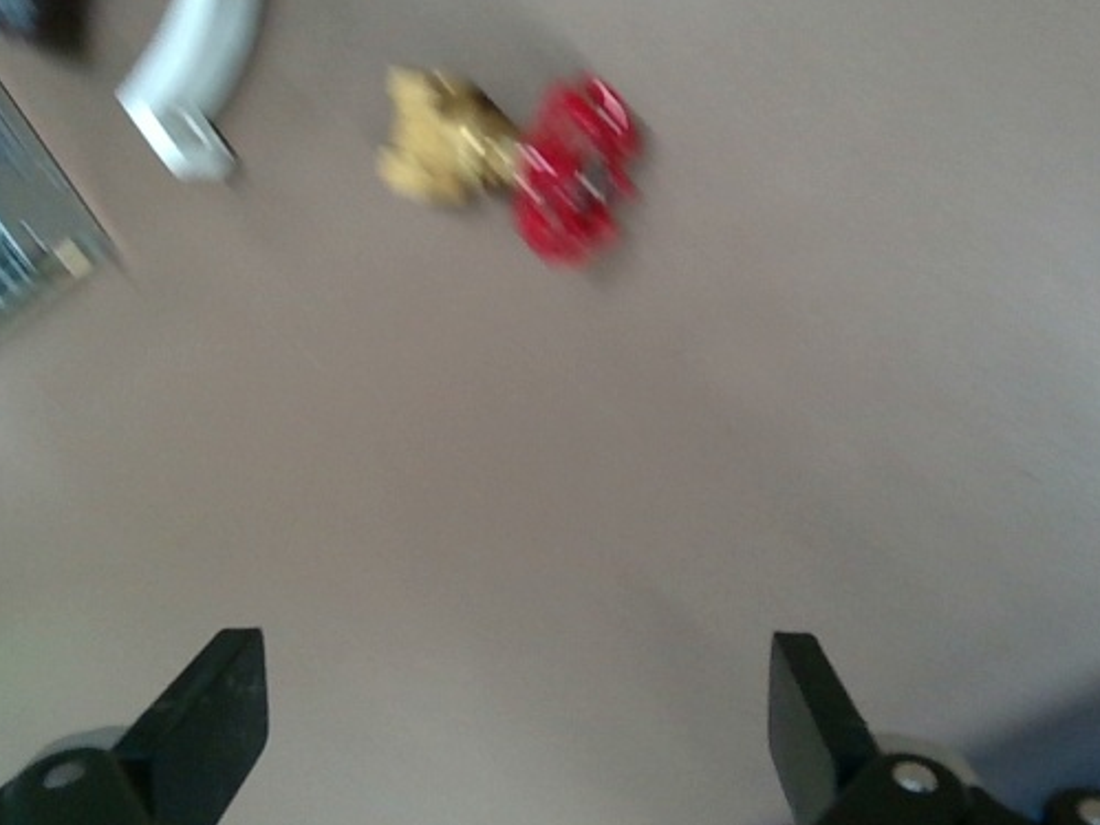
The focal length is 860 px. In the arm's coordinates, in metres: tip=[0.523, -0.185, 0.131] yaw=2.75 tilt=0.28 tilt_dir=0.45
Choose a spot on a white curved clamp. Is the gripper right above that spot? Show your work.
White curved clamp: pixel (184, 76)
Where the gripper would land: (617, 418)
Error right in the image ≈ -0.133 m
Error up in the image ≈ 0.115 m
Image right, in the arm's axes = (cos(yaw), sin(yaw)) = (cos(2.75), sin(2.75)) = (-0.924, 0.382)
Image up, in the arm's axes = (-sin(yaw), cos(yaw)) = (-0.382, -0.924)
Move = error right × image right + error up × image up = -0.133 × (-0.924, 0.382) + 0.115 × (-0.382, -0.924) = (0.079, -0.157) m
Target = tip + move = (0.523, -0.185) + (0.079, -0.157) = (0.602, -0.342) m
Length of the move = √(0.079² + (-0.157)²) = 0.176 m
Lined up (within 0.02 m)? 0.176 ≥ 0.02, so no
